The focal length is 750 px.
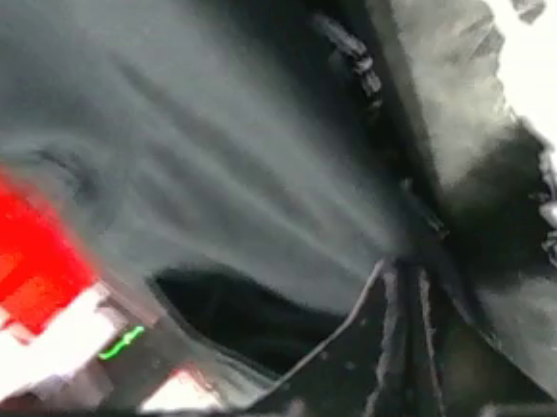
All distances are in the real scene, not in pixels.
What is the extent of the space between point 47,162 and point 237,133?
0.109 meters

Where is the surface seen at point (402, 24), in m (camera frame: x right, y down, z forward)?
(0.016, -0.024, 0.095)

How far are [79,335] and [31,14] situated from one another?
0.539 meters

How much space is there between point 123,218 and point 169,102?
0.071 metres

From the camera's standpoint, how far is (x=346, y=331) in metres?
0.107

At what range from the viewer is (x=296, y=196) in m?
0.143

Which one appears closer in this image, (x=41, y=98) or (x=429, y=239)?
(x=429, y=239)

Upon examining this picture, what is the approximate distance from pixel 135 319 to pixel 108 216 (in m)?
0.482

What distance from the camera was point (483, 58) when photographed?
0.287 ft

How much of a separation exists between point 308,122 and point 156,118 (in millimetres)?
52

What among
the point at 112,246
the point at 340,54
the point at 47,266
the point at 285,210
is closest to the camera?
the point at 340,54

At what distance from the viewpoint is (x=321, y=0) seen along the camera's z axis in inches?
4.16

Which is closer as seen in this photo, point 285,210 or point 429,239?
point 429,239

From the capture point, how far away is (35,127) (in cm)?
21.2

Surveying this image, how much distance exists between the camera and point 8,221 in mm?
610

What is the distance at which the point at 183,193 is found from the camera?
0.178 meters

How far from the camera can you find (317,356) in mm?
99

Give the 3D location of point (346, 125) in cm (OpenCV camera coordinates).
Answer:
(1.1, -1.3, 11.9)

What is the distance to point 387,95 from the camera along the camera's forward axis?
0.110 metres

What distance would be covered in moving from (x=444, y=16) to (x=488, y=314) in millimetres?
73

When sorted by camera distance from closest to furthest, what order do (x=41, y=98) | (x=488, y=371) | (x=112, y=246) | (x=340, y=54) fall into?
(x=488, y=371)
(x=340, y=54)
(x=41, y=98)
(x=112, y=246)

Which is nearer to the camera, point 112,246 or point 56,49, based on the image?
point 56,49

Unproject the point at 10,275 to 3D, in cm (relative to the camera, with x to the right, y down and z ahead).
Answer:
(-20.1, 5.1, 62.4)
